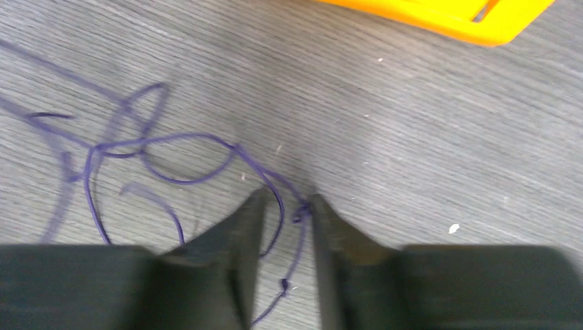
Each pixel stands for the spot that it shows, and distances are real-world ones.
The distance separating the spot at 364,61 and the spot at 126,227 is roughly 0.147 m.
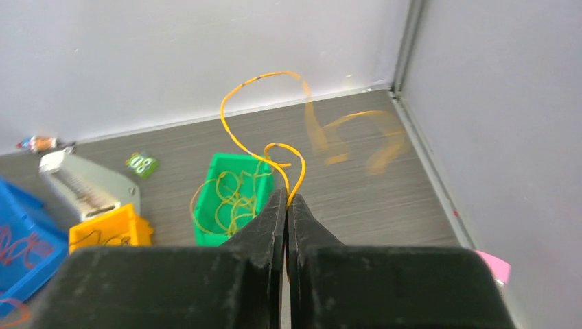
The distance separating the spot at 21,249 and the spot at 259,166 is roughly 0.528 m.
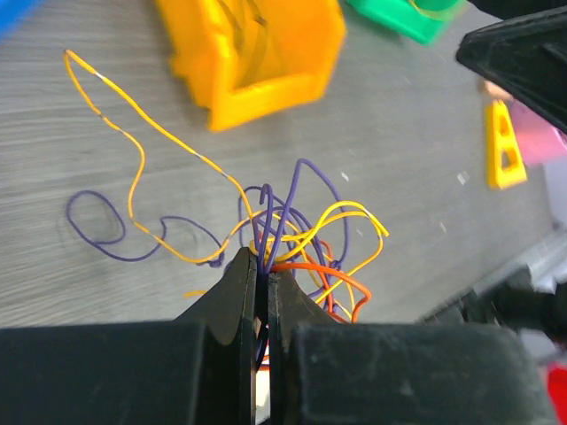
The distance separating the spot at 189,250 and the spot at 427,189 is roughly 0.329 m.
